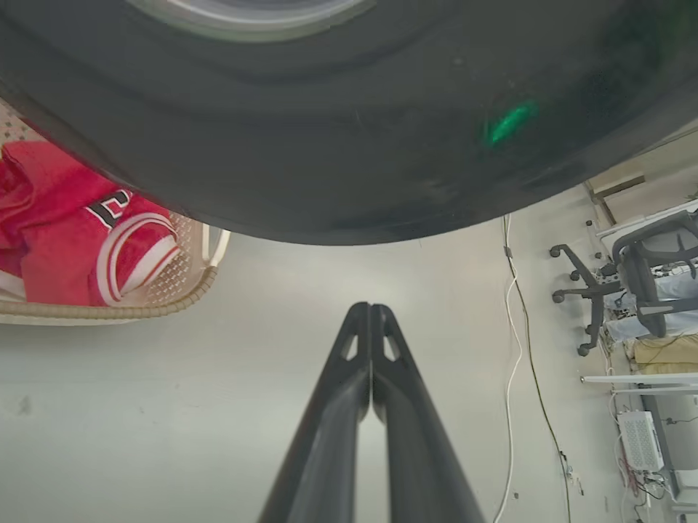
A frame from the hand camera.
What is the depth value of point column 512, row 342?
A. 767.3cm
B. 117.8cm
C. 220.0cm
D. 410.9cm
B. 117.8cm
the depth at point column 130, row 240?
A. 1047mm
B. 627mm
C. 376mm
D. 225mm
C. 376mm
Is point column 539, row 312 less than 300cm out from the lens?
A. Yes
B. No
A. Yes
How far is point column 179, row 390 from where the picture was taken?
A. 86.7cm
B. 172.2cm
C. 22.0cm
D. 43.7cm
D. 43.7cm
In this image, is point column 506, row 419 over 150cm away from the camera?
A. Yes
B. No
B. No
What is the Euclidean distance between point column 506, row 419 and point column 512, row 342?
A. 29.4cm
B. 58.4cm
A. 29.4cm
